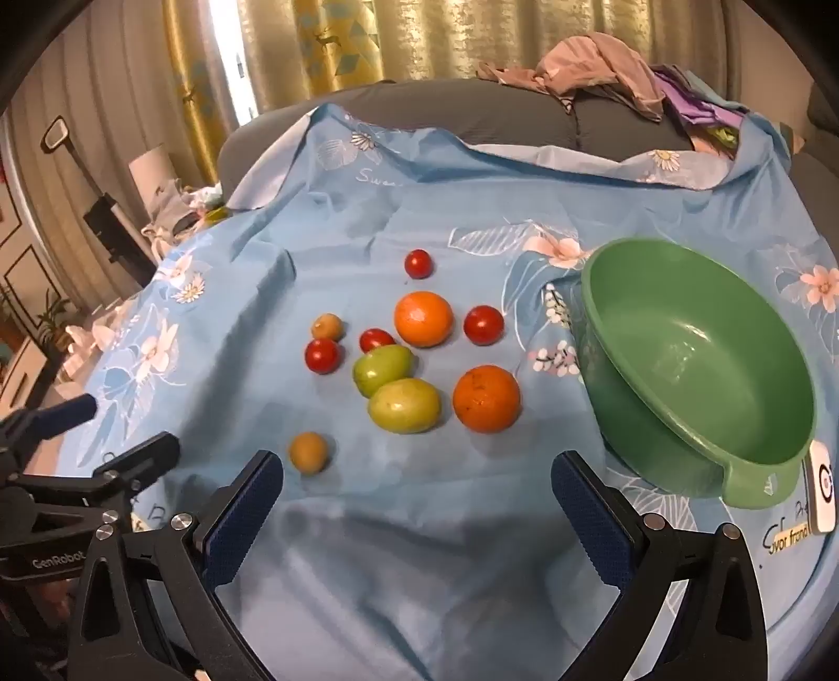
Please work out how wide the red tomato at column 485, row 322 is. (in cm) Approx. 3.0cm.
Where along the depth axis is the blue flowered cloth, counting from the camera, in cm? Approx. 13.6cm.
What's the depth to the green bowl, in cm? Approx. 22.5cm.
